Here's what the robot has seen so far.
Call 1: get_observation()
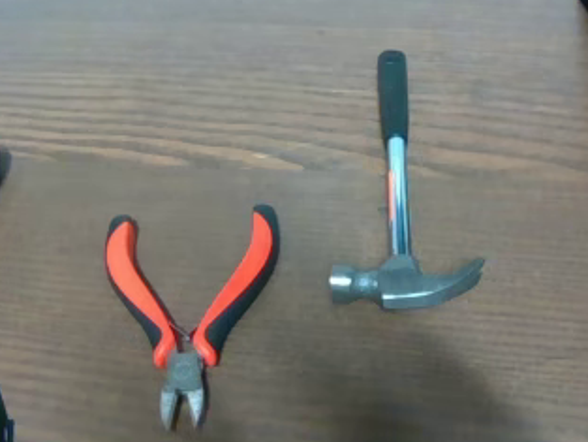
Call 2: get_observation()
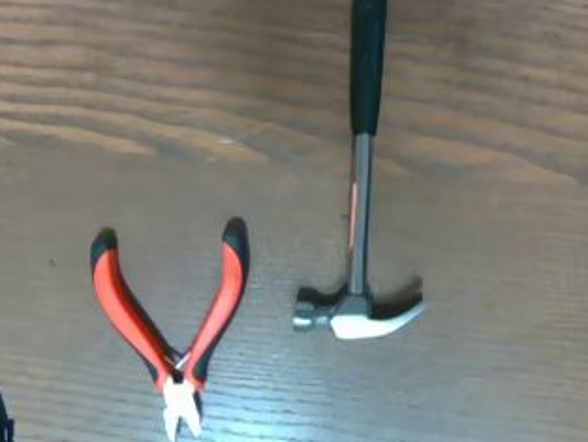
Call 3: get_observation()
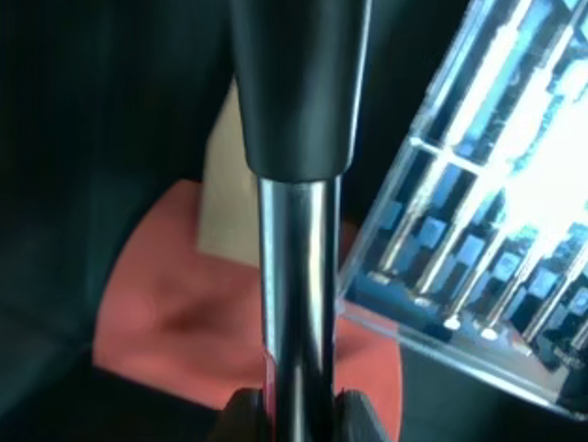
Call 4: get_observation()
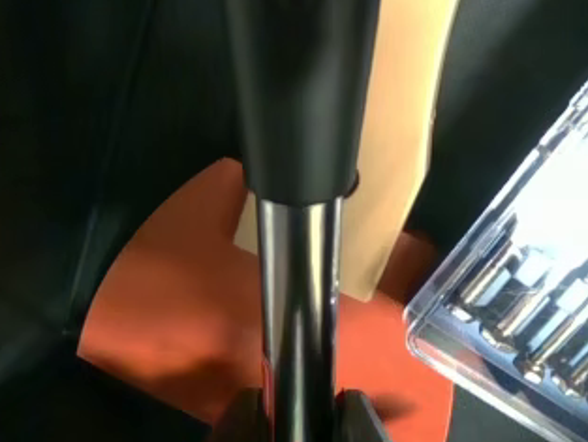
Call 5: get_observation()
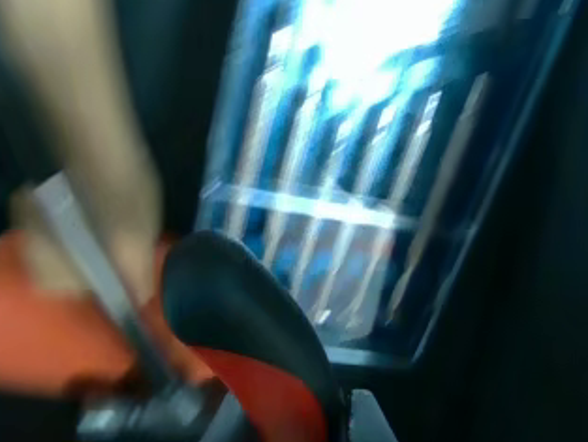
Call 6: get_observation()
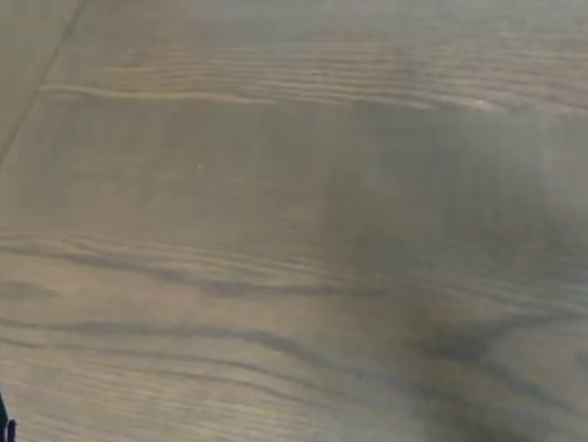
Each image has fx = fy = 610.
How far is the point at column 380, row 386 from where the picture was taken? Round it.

Approx. 18 in

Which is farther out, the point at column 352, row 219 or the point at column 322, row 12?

The point at column 322, row 12

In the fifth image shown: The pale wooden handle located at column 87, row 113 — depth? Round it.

Approx. 6 in

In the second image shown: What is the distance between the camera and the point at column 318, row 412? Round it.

Approx. 12 in

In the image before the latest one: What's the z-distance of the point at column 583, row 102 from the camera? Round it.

Approx. 5 in

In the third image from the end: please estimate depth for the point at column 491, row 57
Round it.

Approx. 5 in

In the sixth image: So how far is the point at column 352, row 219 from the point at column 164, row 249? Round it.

Approx. 7 in

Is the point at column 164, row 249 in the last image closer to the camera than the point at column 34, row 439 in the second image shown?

No

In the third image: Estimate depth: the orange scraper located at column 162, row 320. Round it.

Approx. 7 in

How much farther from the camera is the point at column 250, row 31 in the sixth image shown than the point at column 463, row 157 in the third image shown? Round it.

21 in

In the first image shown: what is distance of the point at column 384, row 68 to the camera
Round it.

Approx. 14 in

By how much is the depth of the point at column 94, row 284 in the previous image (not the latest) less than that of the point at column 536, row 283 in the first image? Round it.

4 in

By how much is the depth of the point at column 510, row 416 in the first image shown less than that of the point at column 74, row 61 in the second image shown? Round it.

4 in

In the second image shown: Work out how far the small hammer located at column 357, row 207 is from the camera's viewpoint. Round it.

Approx. 12 in

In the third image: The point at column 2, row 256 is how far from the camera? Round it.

Approx. 6 in

